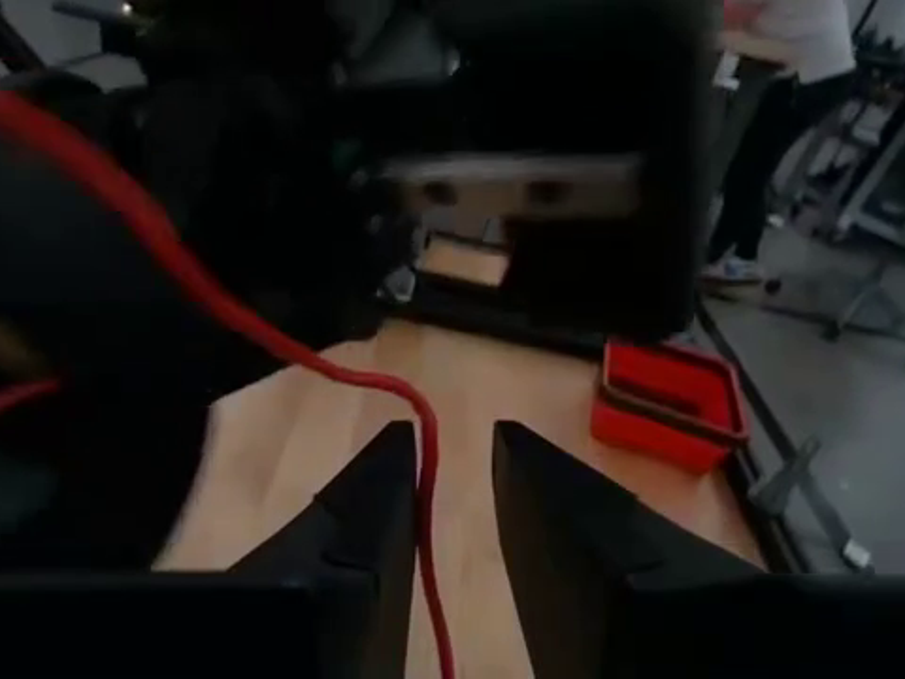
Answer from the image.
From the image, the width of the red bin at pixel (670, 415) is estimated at 0.115 m.
